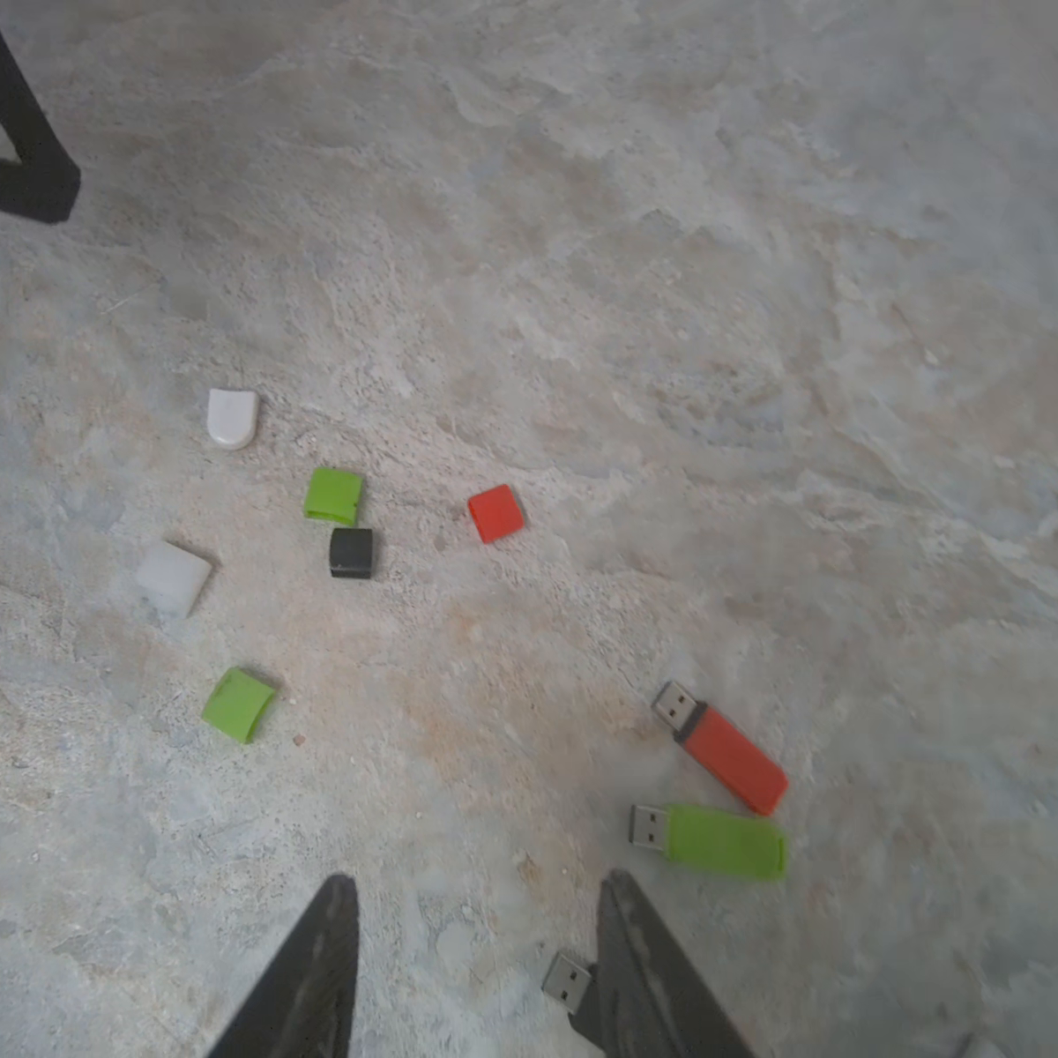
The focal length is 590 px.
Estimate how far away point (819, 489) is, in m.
0.257
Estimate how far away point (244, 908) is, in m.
0.189
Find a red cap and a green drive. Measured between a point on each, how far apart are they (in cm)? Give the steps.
Red cap: pixel (495, 513), depth ≈ 22.8 cm
Green drive: pixel (711, 839), depth ≈ 20.6 cm
Difference across the image ≈ 13.0 cm
Depth difference = 22.8 − 20.6 = 2.2 cm
Distance = √(difference across the image² + depth difference²) = √(13.0² + 2.2²) = 13.2 cm
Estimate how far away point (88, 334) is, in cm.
23.2
